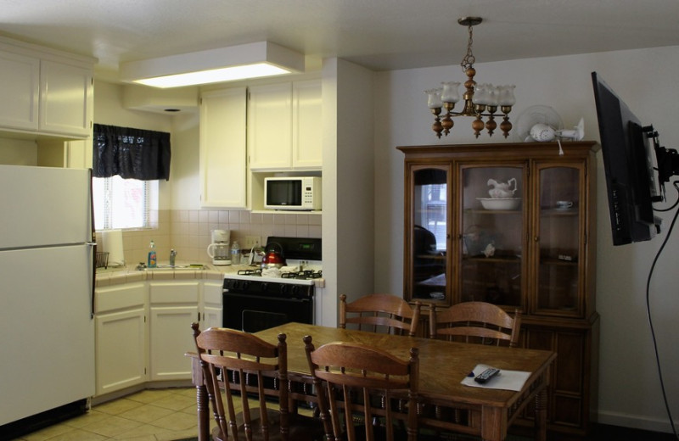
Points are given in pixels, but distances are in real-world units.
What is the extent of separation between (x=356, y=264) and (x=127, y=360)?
5.78 ft

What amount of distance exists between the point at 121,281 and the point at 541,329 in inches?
111

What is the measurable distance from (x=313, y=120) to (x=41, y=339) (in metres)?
2.31

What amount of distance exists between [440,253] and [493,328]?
59cm

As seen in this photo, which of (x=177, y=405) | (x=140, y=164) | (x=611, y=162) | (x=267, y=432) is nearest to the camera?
(x=611, y=162)

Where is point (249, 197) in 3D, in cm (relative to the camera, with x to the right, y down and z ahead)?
(-70, -18, 493)

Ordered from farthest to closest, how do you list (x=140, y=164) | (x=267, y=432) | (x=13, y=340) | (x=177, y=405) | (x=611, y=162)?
(x=140, y=164) > (x=177, y=405) > (x=13, y=340) > (x=267, y=432) > (x=611, y=162)

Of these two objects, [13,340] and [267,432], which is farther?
[13,340]

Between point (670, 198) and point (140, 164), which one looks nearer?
point (670, 198)

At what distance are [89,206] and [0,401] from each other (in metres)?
1.27

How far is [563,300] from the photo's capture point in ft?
12.7

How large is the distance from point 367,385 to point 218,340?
2.11 ft

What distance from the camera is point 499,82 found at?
4344 mm

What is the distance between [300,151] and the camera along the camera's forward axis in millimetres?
4684

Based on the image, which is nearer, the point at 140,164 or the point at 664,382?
the point at 664,382

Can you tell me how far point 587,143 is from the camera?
371cm

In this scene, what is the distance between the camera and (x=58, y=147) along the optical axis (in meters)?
4.32

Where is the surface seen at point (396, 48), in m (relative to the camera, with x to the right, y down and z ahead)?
(0.36, -1.09, 4.02)

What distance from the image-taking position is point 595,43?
12.6 feet

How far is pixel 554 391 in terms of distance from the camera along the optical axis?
3.81 metres

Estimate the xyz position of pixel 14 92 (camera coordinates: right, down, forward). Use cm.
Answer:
(-195, -76, 379)

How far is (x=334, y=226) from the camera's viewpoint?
428 centimetres

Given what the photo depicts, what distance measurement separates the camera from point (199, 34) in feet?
12.1
